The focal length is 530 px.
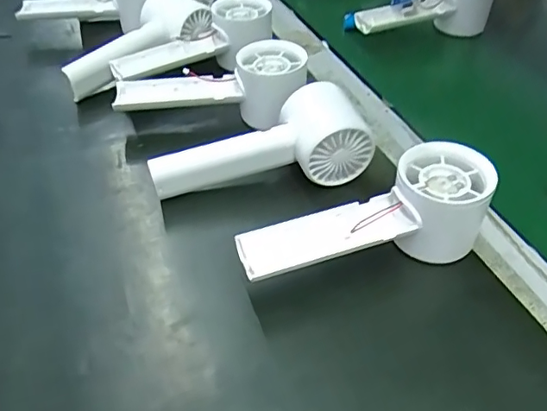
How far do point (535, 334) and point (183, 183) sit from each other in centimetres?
24.2

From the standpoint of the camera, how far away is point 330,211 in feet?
1.088

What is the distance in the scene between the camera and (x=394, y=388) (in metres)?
0.282

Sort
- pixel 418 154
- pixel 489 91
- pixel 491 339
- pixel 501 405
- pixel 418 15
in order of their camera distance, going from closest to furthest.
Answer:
1. pixel 501 405
2. pixel 491 339
3. pixel 418 154
4. pixel 418 15
5. pixel 489 91

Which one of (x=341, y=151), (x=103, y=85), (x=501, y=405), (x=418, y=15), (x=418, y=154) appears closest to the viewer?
(x=501, y=405)

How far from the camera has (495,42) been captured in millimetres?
610

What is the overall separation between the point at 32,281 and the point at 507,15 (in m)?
0.551

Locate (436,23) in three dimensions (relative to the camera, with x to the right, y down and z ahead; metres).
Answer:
(0.179, -0.200, 0.585)

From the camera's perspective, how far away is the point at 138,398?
10.82 inches

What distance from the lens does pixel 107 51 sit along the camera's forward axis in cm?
47.3

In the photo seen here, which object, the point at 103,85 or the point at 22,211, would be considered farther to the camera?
the point at 103,85

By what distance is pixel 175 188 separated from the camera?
14.80 inches

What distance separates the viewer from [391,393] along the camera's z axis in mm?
281

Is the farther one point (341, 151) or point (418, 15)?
point (418, 15)

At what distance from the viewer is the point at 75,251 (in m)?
0.355

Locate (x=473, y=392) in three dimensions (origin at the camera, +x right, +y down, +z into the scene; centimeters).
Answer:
(10.4, 9.7, 27.6)

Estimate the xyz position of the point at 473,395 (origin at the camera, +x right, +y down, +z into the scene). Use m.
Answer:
(0.104, 0.098, 0.275)

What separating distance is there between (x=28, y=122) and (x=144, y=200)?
16.0 centimetres

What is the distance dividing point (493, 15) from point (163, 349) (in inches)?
20.19

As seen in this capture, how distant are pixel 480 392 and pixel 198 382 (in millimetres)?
148

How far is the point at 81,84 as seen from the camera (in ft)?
1.544

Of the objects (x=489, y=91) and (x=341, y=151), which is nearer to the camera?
(x=341, y=151)

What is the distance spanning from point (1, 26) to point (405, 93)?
46.0 cm
